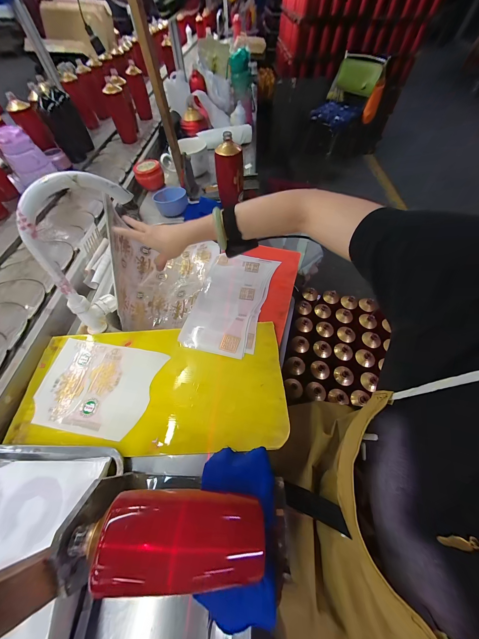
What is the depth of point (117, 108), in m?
0.90
